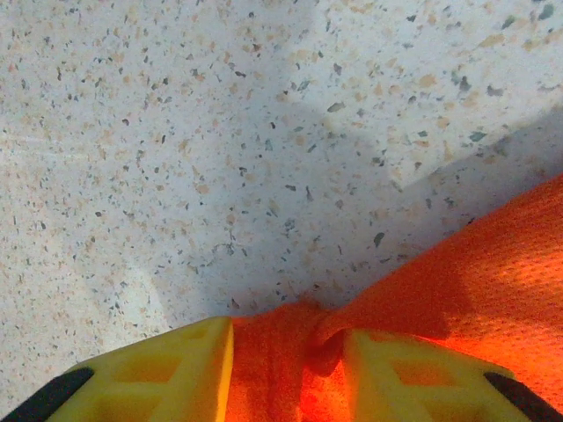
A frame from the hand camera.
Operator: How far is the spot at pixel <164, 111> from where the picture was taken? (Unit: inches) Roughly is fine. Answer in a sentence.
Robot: From where the picture was taken, the spot at pixel <164, 111> is about 5 in away.
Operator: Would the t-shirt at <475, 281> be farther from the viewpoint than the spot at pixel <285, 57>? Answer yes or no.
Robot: no
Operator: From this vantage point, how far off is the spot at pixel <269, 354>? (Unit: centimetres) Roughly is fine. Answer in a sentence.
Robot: The spot at pixel <269, 354> has a depth from the camera of 11 cm.
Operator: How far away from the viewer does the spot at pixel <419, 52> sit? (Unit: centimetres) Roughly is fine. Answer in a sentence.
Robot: The spot at pixel <419, 52> appears at a camera distance of 9 cm.
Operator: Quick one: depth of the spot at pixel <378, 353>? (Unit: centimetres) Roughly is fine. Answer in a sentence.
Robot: From where the picture was taken, the spot at pixel <378, 353> is about 7 cm away.
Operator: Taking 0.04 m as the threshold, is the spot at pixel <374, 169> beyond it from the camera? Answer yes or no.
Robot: yes
